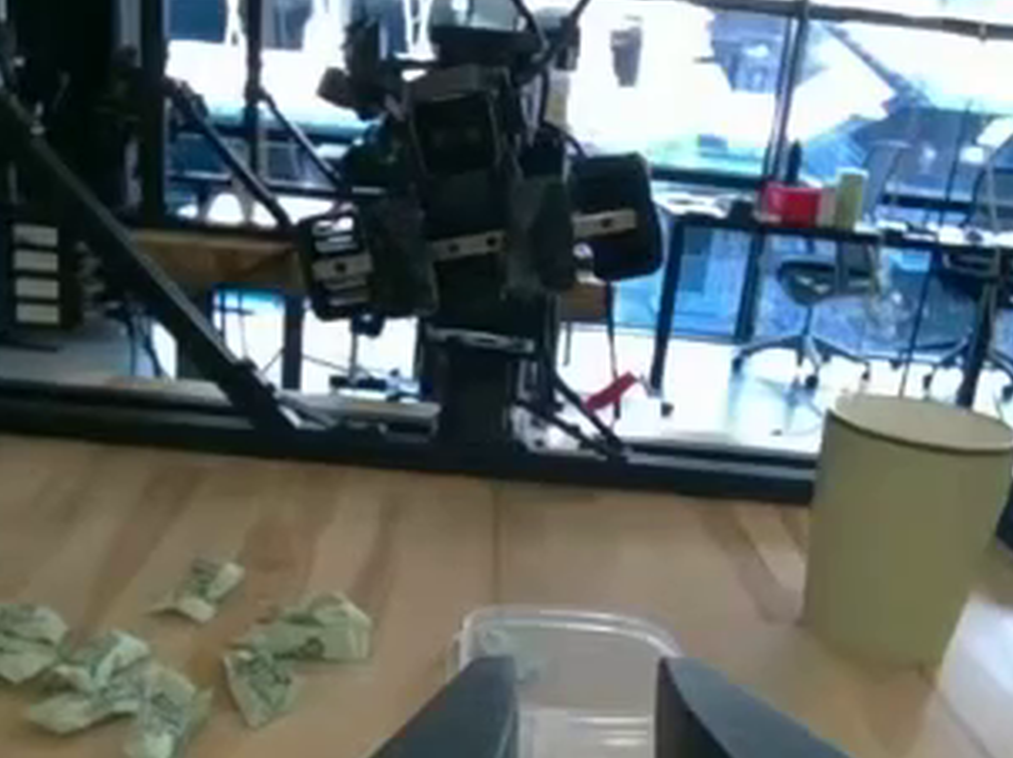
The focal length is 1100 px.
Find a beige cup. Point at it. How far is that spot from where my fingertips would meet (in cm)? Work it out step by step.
Where the fingertips would meet: pixel (611, 716), depth ≈ 10.9 cm
Beige cup: pixel (920, 454), depth ≈ 52.2 cm
Forward = object depth − fingertip depth = 52.2 − 10.9 = 41.3 cm
Right of the fingertips ≈ 18.8 cm
Down from the fingertips ≈ -5.5 cm
Distance = √(forward² + right² + down²) = √(41.3² + 18.8² + (-5.5)²) = 45.7 cm
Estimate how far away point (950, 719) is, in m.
0.500
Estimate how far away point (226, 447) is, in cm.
74.8
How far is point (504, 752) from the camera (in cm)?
8.3
